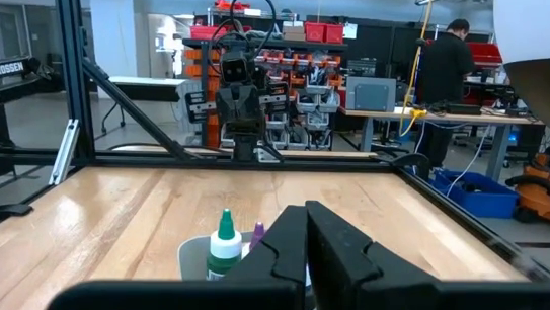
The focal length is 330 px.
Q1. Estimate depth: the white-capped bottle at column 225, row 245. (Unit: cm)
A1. 28 centimeters

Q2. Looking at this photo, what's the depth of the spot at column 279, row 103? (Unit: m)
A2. 0.61 meters

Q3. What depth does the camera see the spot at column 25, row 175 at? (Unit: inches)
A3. 106 inches

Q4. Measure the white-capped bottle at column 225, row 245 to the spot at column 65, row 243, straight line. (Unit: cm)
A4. 29 centimeters

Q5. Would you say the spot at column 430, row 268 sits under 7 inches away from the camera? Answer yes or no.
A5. No

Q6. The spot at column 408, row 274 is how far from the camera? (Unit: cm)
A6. 6 centimeters

